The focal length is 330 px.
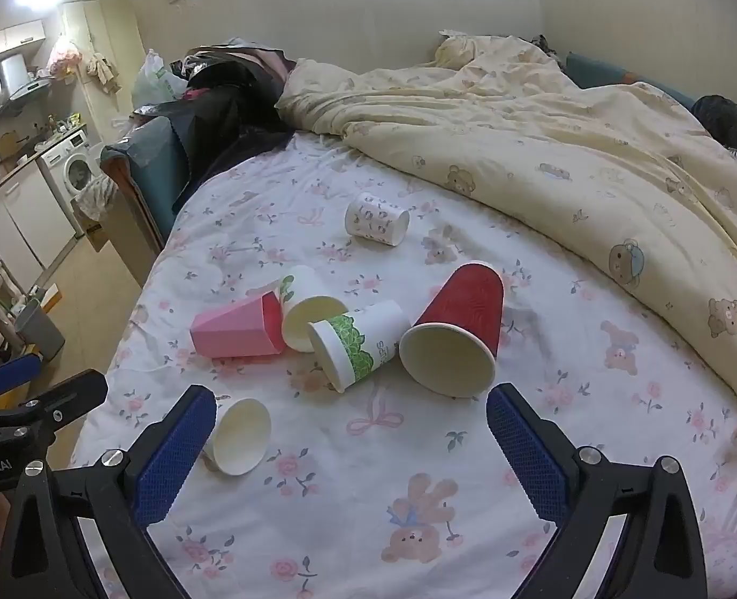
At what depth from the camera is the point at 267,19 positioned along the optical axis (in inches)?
43.64

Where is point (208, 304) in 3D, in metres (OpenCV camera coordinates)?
(-0.218, 0.007, 0.414)

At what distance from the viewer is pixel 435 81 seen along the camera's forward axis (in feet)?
3.183

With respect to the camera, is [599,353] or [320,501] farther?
[599,353]

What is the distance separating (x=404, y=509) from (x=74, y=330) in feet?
5.677

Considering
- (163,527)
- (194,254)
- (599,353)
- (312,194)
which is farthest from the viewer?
(312,194)

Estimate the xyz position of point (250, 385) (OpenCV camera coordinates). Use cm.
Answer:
(-12.2, 9.0, 32.0)

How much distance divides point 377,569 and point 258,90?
1.272m

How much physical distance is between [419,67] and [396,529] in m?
1.426

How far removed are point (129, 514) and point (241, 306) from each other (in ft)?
0.932

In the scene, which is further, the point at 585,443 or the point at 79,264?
the point at 79,264

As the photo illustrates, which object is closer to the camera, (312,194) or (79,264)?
(312,194)

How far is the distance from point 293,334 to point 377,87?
1.113 meters

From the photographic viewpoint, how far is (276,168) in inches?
26.94

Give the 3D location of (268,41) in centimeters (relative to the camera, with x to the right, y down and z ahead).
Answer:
(-46.9, -126.2, 119.1)

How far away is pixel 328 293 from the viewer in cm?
32.6

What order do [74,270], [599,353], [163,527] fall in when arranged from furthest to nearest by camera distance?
[74,270]
[599,353]
[163,527]

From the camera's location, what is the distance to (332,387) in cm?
31.6

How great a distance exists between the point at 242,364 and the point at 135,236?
0.732 meters

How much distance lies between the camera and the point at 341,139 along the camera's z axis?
79.8cm

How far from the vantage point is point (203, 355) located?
1.094 feet

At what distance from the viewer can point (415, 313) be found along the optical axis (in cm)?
37.2

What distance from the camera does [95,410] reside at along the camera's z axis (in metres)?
0.277
